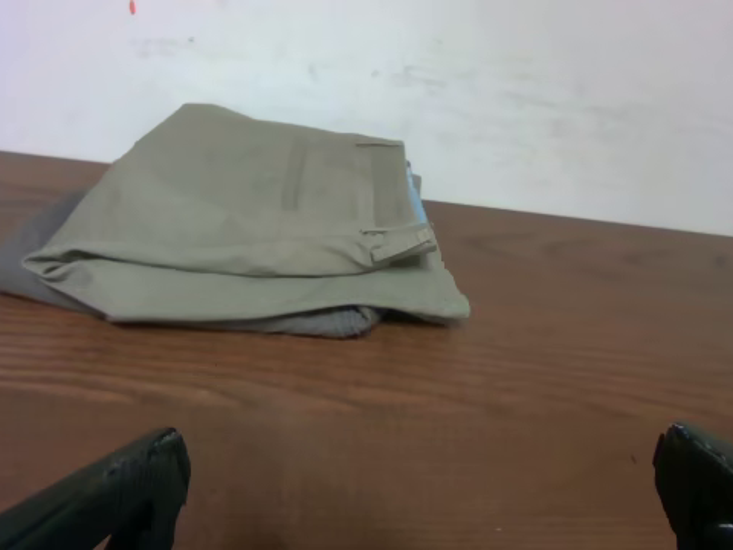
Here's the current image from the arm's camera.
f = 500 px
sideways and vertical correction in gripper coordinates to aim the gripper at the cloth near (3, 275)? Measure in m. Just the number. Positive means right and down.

(-0.291, 0.077)

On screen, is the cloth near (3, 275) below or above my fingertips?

above

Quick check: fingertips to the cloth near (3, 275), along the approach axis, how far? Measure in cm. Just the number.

23.4

